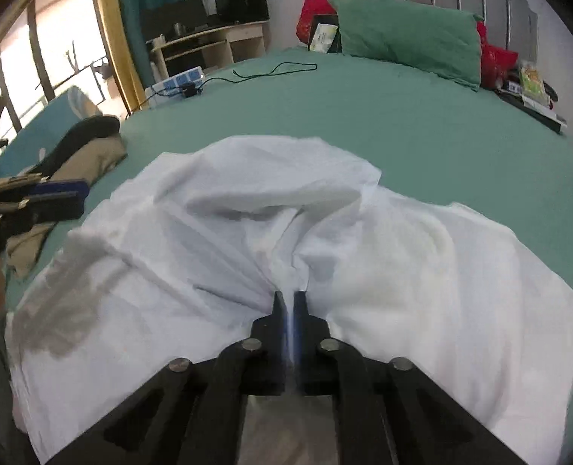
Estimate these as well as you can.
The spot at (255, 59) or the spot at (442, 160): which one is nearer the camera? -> The spot at (442, 160)
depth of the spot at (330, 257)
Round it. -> 12 cm
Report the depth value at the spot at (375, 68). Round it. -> 53 cm
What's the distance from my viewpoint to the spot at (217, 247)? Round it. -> 13 cm
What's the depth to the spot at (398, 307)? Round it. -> 10 cm
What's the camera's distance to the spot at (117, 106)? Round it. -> 112 cm
